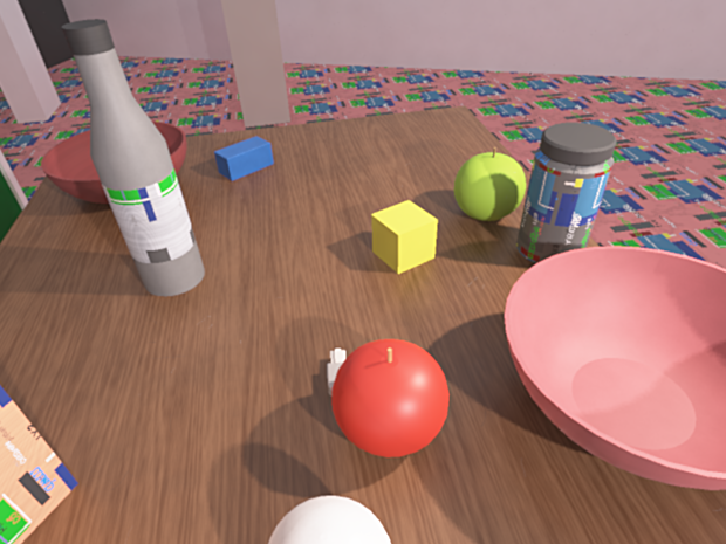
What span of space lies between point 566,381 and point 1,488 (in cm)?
37.4

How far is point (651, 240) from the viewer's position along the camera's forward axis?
1.847m

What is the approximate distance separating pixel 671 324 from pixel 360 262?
0.273 m

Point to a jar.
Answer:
(564, 190)

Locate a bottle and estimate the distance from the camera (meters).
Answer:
[135, 167], 0.393 meters

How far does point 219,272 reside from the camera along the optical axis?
1.642 feet

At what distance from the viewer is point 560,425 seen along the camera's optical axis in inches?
11.58

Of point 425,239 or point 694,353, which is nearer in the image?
point 694,353

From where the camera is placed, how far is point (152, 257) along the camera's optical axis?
1.457 feet

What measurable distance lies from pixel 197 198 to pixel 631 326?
1.628 ft

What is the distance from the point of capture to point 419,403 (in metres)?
0.295

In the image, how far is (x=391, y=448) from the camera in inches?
11.79

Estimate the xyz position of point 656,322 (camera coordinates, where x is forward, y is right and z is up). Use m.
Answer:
(0.395, 0.230, -0.040)

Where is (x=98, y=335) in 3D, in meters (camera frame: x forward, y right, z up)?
(0.433, -0.236, -0.057)

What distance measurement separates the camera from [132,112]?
0.385 m

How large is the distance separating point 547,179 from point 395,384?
0.248 meters

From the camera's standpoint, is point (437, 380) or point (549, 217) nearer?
point (437, 380)

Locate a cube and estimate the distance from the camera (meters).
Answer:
(404, 235), 0.465 meters

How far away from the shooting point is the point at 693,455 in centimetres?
32.1
